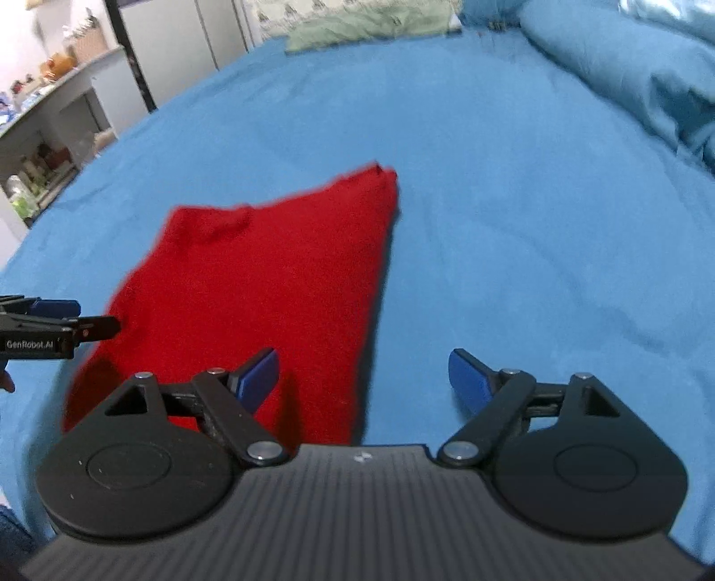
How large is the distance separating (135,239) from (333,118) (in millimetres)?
321

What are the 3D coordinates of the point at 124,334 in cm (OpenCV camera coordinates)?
(-18.9, 4.1, 21.3)

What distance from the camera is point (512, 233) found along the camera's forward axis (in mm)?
237

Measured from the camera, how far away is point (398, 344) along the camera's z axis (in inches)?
7.53

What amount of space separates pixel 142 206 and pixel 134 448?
434 millimetres

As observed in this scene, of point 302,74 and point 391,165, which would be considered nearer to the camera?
point 391,165

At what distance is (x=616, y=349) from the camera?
159 millimetres

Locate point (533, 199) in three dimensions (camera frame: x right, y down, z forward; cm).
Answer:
(15.4, -7.5, 26.3)

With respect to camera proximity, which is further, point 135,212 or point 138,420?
point 135,212

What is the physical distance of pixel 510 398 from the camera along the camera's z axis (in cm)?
7.7

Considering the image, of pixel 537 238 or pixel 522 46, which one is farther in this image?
pixel 522 46

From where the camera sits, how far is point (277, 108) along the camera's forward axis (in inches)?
21.06

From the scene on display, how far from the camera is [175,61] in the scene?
1075 millimetres

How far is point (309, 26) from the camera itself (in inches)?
38.04

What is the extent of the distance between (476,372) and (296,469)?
7.4 cm

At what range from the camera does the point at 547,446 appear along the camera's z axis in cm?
5.3

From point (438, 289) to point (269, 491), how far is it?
0.182 m

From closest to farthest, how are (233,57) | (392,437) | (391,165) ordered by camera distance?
(392,437), (391,165), (233,57)

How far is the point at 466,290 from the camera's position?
20.9 centimetres

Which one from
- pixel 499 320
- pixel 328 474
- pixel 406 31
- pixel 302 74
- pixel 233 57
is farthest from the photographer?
pixel 233 57

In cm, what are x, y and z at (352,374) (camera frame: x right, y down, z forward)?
(-0.5, 5.0, 17.7)

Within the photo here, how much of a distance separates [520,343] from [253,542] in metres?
0.178

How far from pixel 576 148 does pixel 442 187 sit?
205mm
